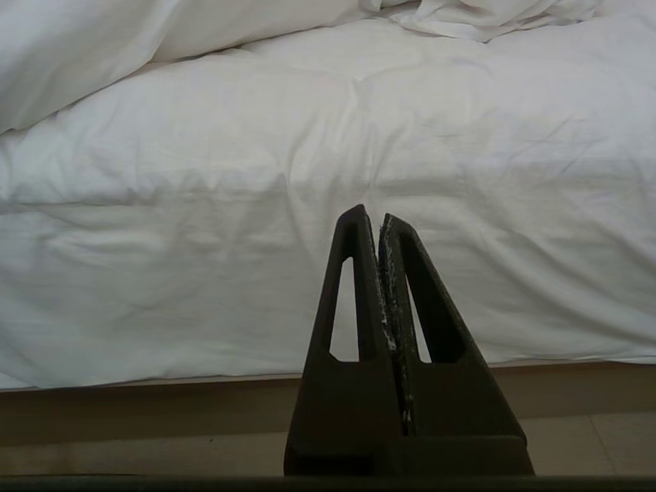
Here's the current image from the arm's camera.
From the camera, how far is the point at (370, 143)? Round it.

0.35 m

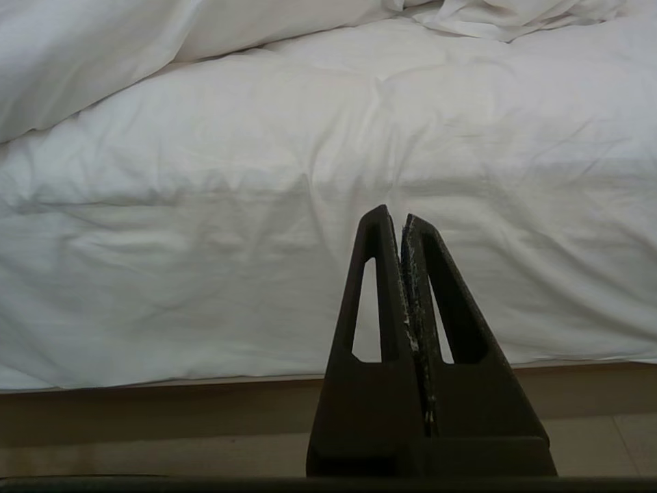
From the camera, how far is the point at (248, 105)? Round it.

0.38 m

